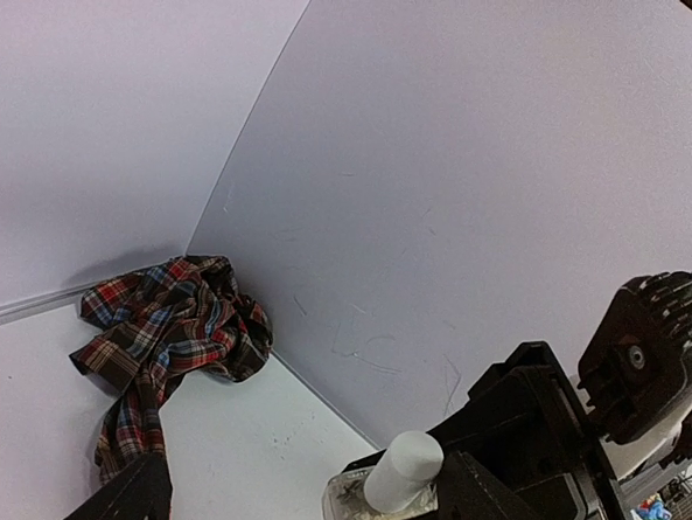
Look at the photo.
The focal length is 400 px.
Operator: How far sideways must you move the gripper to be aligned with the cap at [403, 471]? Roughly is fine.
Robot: right: 24 millimeters
